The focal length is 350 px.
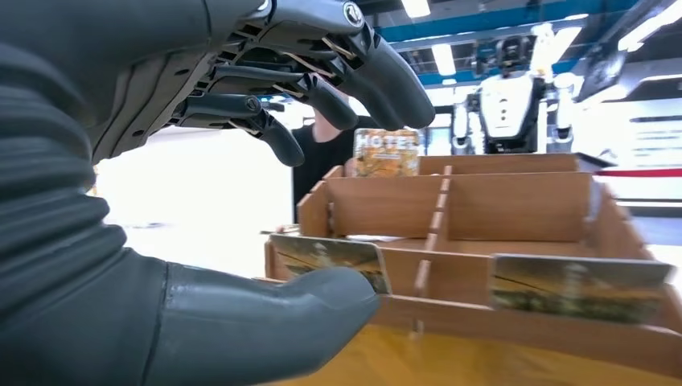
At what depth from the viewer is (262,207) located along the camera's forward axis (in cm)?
70.5
